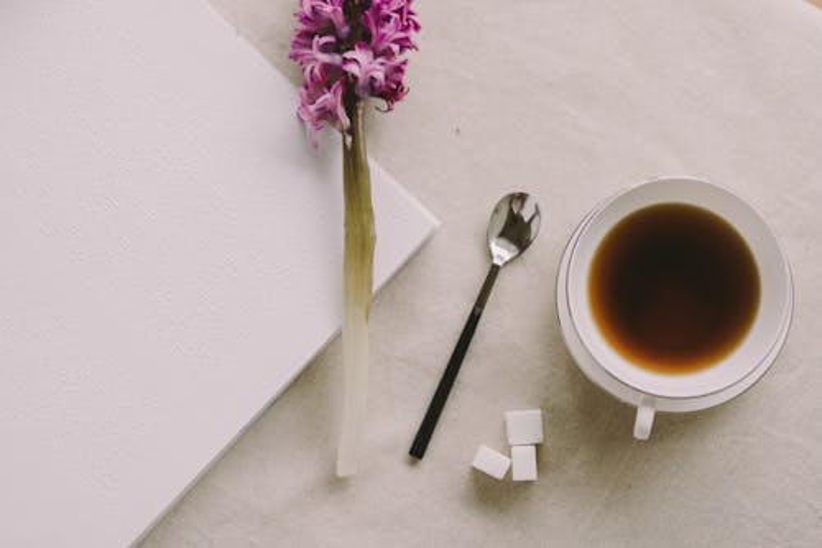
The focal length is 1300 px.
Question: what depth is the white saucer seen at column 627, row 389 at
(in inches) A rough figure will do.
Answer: 23

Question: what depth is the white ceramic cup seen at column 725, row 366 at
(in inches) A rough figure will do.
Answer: 23

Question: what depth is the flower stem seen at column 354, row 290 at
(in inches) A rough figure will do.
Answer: 24

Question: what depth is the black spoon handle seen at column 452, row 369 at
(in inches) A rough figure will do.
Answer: 24

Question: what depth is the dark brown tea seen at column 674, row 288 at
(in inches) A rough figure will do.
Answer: 24

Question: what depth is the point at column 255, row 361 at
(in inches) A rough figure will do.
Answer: 24

